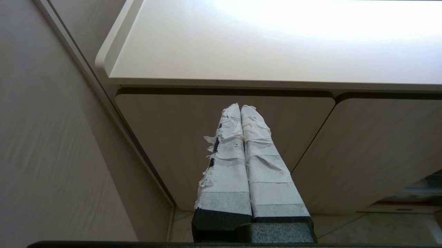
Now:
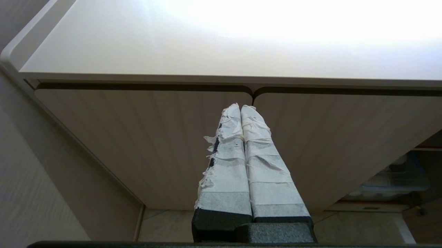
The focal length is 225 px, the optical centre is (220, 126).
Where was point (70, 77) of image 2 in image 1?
[158, 82]
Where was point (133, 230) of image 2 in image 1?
[166, 232]
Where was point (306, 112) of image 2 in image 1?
[381, 116]
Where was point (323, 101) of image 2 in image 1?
[403, 106]
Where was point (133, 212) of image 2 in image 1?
[167, 214]
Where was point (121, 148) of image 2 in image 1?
[179, 151]
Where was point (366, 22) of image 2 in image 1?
[439, 25]
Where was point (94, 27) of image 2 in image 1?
[169, 31]
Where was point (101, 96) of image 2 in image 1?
[182, 101]
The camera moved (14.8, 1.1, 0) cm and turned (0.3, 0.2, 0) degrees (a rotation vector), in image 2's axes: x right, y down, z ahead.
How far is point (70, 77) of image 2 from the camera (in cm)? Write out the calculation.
Same point in image 1: (158, 82)
Lens distortion: small
With the camera's turn undone = (158, 82) rotated by (-0.3, -0.2, 0) degrees = (157, 83)
Disparity in x = 157 − 70 = 87 px
Pixels from centre = 157 − 220 = -63 px
Depth = (focal length × move right − pixels from centre × move ahead) ÷ disparity = (225 × 14.8 − (-63) × 0) ÷ 87 = (3330 − 0) ÷ 87 = 3330 ÷ 87 = 38.3 cm
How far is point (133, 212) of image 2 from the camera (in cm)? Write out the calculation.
Same point in image 1: (167, 214)
Lens distortion: small
With the camera's turn undone = (167, 214) rotated by (-0.3, -0.2, 0) degrees = (166, 215)
Disparity in x = 166 − 133 = 33 px
Pixels from centre = 166 − 220 = -54 px
Depth = (focal length × move right − pixels from centre × move ahead) ÷ disparity = (225 × 14.8 − (-54) × 0) ÷ 33 = (3330 − 0) ÷ 33 = 3330 ÷ 33 = 100.9 cm
